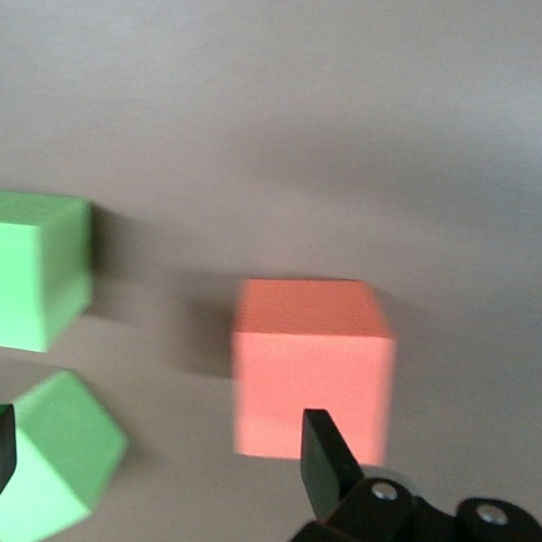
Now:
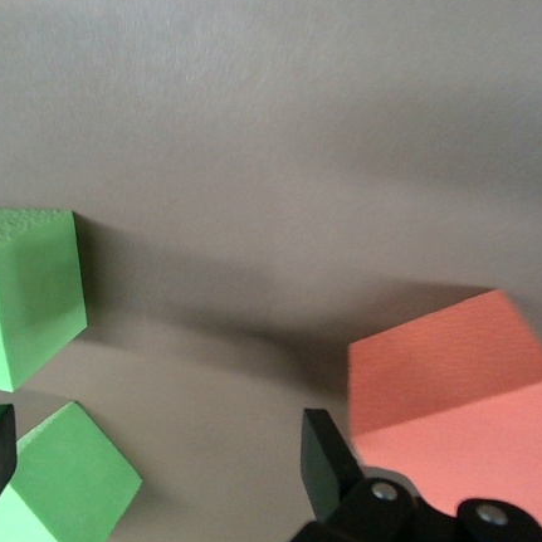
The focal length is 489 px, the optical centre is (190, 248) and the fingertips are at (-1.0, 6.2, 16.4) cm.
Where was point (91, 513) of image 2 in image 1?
[87, 467]
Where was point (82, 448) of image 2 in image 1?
[78, 410]
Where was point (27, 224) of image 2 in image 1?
[57, 207]
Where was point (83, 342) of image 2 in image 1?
[83, 316]
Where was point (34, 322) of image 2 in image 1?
[57, 293]
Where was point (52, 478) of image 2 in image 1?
[55, 435]
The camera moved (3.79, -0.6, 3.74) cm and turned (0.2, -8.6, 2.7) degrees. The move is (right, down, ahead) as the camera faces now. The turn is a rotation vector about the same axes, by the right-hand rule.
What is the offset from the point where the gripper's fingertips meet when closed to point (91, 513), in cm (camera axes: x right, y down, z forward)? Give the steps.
In image 1: (87, 467)
Lens distortion: small
Without the rotation = (87, 467) rotated by (-0.2, 8.6, -2.7) degrees = (172, 468)
Disparity in x = 172 - 91 = 81 px
Pixels from centre = 172 - 190 = -18 px
Depth = (focal length * move right - pixels from centre * move ahead) / disparity = (489 * 3.79 - (-18) * 3.74) / 81 = (1853.31 - (-67.32)) / 81 = 1920.63 / 81 = 23.7 cm
Right of the camera ~ -4.8 cm
Down from the camera ~ 13.0 cm
Offset = (right, down, depth) - fingertips = (-4.8, 13.0, 23.7) - (-1.0, 6.2, 16.4) = (-3.8, 6.8, 7.3) cm
Would the fingertips close on that exact spot? no
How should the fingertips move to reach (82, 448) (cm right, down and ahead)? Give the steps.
In image 1: (78, 410)
Lens distortion: small
Without the rotation = (78, 410) rotated by (-0.2, 8.6, -2.7) degrees = (161, 412)
Disparity in x = 161 - 82 = 79 px
Pixels from centre = 161 - 190 = -29 px
Depth = (focal length * move right - pixels from centre * move ahead) / disparity = (489 * 3.79 - (-29) * 3.74) / 79 = (1853.31 - (-108.46)) / 79 = 1961.77 / 79 = 24.8 cm
Right of the camera = (x - centre x) * depth / focal length = (82 - 190) * 24.8 / 489 = -5.5 cm
Down from the camera = (y - centre y) * depth / focal length = (448 - 248) * 24.8 / 489 = 10.1 cm
Offset = (right, down, depth) - fingertips = (-5.5, 10.1, 24.8) - (-1.0, 6.2, 16.4) = (-4.5, 3.9, 8.4) cm
Would the fingertips close on that exact spot? no
